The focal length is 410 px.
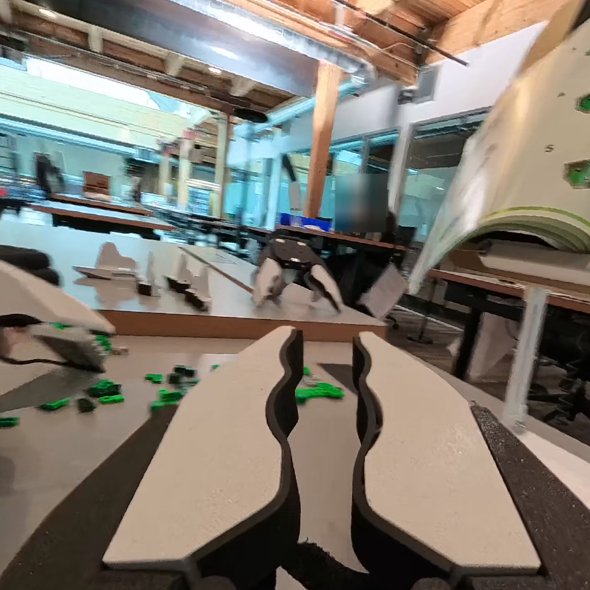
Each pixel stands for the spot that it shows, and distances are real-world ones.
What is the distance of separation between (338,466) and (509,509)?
0.234m

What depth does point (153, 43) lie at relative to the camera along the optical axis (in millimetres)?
4892

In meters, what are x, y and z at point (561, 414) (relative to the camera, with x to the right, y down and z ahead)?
(1.426, 0.652, 2.015)

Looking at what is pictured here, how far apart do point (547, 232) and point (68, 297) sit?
0.868 feet

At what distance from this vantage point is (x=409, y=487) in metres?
0.068

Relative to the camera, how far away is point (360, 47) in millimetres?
5313

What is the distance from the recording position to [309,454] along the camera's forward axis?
0.291 metres

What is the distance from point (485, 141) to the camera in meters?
0.344

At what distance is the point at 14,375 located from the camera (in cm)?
18.4

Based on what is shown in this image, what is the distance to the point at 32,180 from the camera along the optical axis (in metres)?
4.629

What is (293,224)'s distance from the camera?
3961mm

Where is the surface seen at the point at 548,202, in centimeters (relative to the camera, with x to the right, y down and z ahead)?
(14.0, -4.7, 22.7)

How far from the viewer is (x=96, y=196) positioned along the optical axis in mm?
4429

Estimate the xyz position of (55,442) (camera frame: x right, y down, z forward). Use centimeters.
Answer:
(-15.5, 10.0, 26.9)
